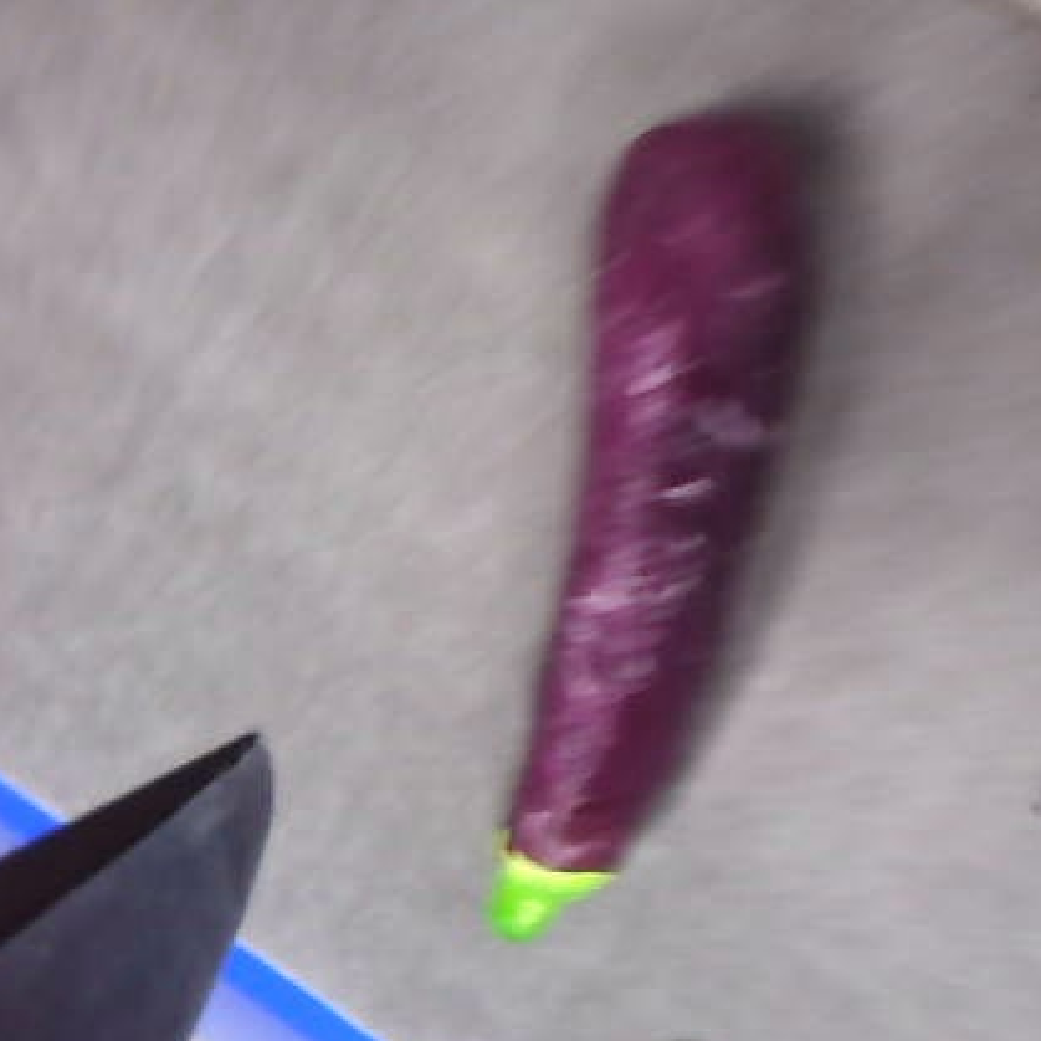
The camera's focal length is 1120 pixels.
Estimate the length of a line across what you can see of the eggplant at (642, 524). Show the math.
Physical span ≈ 3.5 cm
Endpoints: (574, 514), (753, 542)
Span in the image = √((753 − 574)² + (542 − 514)²) = 181 px
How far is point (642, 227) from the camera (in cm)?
18.5
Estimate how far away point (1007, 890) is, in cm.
23.6
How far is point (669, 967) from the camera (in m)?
0.251
